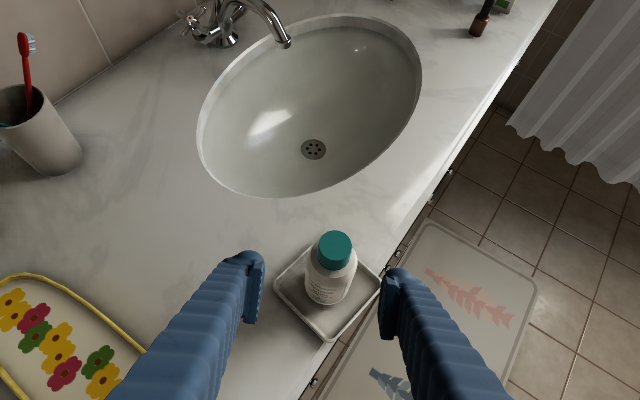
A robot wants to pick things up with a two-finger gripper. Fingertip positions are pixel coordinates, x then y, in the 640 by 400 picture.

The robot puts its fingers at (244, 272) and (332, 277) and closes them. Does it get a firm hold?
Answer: No

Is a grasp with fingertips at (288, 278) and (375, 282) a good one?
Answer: No

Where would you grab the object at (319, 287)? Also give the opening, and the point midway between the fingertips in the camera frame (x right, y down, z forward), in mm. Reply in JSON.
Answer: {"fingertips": [[298, 253], [364, 270]], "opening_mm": 70, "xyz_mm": [12, 64, 399]}

